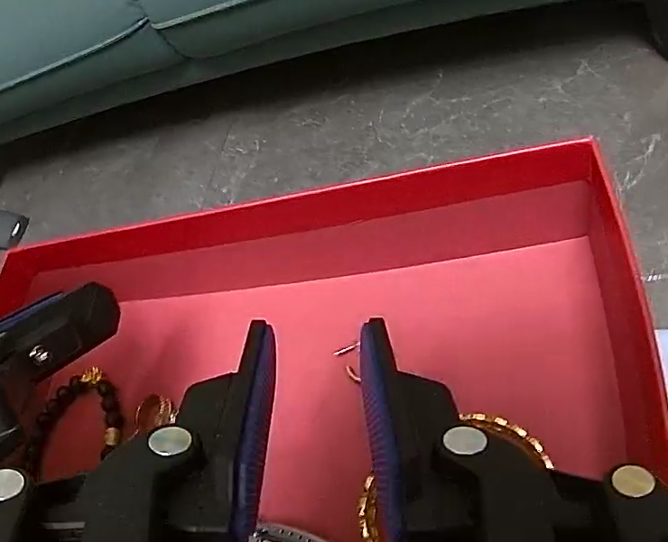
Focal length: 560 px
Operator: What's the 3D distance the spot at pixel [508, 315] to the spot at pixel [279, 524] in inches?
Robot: Approx. 4.0 inches.
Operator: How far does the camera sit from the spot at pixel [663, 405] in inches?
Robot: Approx. 4.1 inches.
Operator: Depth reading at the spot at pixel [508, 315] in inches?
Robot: Approx. 7.1 inches.
